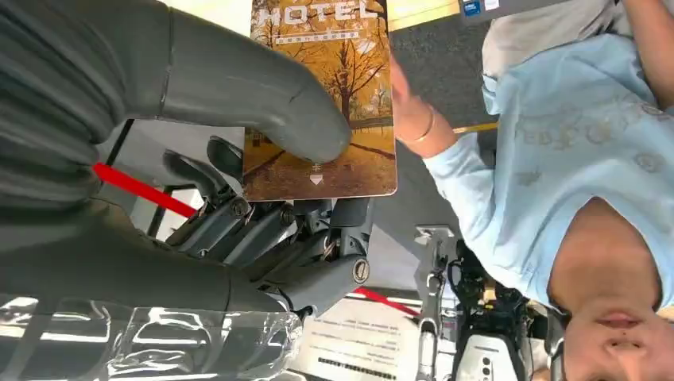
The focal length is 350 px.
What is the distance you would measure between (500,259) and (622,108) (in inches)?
13.15

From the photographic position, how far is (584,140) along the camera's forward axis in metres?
0.601

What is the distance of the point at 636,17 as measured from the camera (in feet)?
1.906

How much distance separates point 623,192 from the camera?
0.547 m

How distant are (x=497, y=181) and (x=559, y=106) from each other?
0.599ft

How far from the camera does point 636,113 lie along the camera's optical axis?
1.890 ft

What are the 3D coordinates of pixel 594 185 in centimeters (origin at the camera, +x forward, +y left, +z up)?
(56.9, -43.0, 1.3)

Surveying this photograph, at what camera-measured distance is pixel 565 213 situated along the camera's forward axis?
1.894 ft

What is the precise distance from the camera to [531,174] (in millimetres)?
629

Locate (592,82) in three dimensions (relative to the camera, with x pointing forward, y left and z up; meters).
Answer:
(0.632, -0.474, 0.205)

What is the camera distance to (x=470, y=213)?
66.5 centimetres

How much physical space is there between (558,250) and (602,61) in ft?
1.192

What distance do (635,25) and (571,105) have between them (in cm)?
15.6

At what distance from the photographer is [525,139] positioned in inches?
25.90
